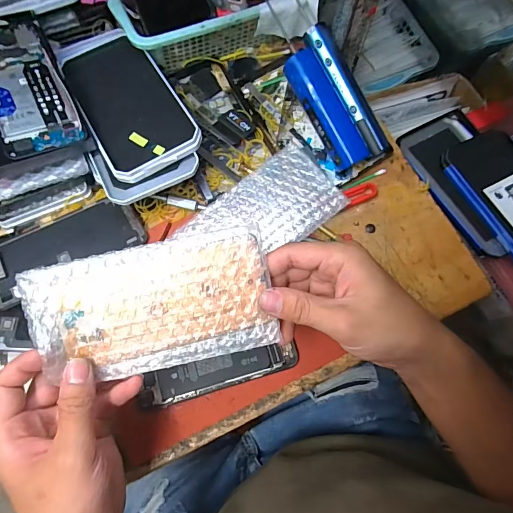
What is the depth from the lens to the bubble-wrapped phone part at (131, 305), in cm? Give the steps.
Opposite edges: (28, 333), (269, 279)
True size across the view ≈ 17.8 cm
Size in the image = √((269 - 28)² + (333 - 279)²) = 247 px
Focal length ≈ 380 px
Distance from the camera = focal length · true size / size in the image = 380 · 17.8 / 247 = 27.4 cm
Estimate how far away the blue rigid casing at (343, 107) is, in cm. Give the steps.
Opposite edges: (309, 28), (379, 157)
True size across the view ≈ 16.2 cm
Size in the image = √((379 - 309)² + (157 - 28)²) = 147 px
Distance from the camera = focal length · true size / size in the image = 380 · 16.2 / 147 = 41.9 cm
